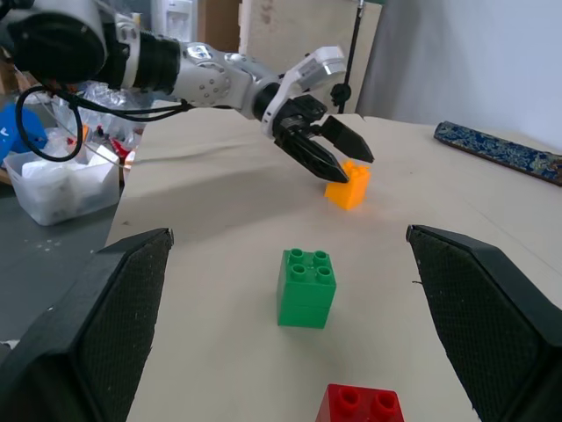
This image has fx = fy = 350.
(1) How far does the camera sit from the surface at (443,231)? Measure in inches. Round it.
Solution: ~4in.
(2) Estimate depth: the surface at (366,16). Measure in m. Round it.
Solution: ~1.15m.
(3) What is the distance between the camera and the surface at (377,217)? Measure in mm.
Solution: ~354mm.
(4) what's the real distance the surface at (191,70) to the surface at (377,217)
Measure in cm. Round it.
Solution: ~24cm.
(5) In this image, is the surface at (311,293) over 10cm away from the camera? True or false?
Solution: True.
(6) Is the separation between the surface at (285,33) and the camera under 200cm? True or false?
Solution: True.
